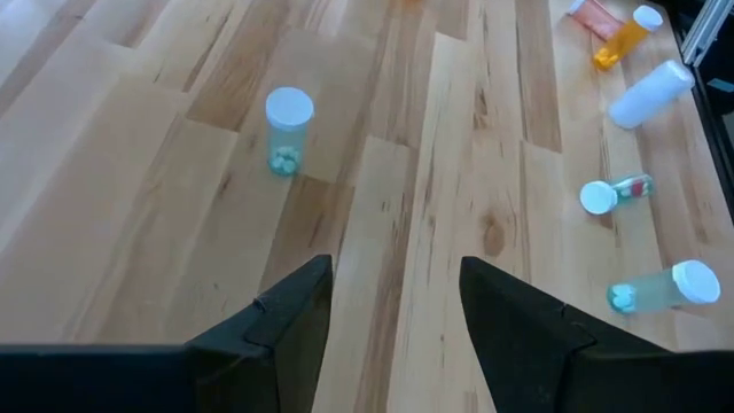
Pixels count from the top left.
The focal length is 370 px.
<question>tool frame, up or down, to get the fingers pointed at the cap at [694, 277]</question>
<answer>Down.</answer>
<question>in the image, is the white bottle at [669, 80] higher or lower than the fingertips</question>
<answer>Higher.</answer>
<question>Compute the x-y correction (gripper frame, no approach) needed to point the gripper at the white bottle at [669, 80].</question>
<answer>Right by 25.6 cm, then up by 5.1 cm.</answer>
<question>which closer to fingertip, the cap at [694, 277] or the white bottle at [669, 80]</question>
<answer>The cap.</answer>
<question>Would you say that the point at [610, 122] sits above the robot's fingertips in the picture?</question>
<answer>Yes.</answer>
